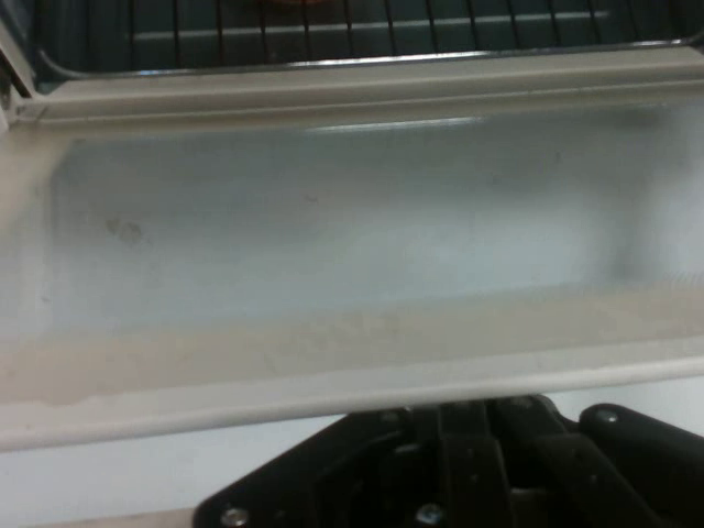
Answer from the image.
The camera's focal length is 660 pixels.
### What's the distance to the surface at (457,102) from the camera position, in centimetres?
38.7cm

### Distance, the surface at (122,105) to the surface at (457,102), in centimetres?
18.6cm

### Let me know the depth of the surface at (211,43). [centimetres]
38.6cm

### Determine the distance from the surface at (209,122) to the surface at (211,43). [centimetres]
4.7cm

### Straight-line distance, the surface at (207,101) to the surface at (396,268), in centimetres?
13.8cm

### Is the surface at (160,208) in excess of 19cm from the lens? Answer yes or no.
Yes

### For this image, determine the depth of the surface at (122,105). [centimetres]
35.9cm

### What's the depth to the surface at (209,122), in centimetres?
38.0cm

